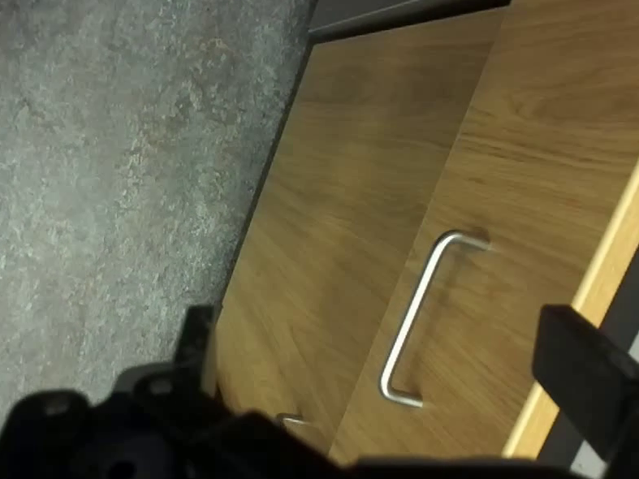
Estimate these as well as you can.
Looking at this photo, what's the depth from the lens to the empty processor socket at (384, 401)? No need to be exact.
No empty processor socket in view
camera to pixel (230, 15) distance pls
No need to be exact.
984 mm
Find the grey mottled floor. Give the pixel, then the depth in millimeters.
(19, 226), 947 mm
